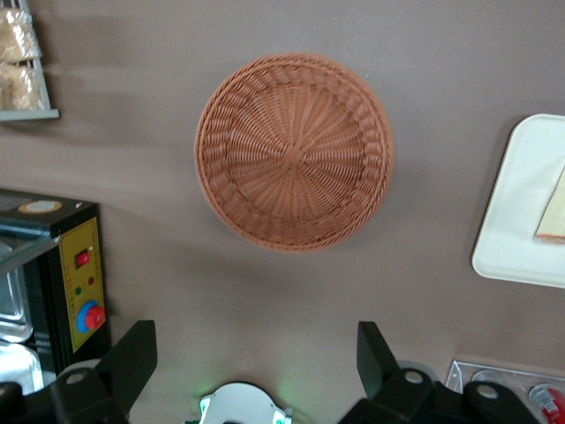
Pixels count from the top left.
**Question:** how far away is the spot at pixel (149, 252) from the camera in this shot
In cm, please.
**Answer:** 65.1 cm

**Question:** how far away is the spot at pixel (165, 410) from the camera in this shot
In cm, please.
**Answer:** 78.6 cm

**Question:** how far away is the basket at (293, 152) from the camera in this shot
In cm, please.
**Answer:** 54.3 cm

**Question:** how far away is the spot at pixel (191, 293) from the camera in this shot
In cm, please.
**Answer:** 67.1 cm

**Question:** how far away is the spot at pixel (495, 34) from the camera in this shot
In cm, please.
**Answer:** 46.8 cm

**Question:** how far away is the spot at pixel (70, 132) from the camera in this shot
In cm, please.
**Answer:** 59.1 cm

